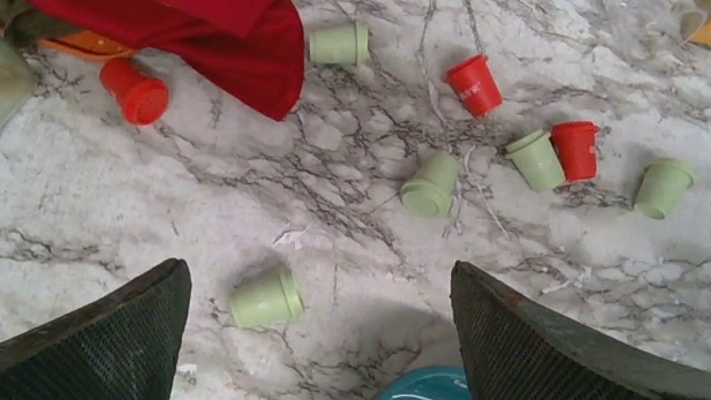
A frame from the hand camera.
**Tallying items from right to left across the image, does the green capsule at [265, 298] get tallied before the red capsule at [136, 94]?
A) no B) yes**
B) yes

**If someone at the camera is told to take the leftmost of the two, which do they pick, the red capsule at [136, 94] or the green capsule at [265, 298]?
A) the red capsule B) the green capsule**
A) the red capsule

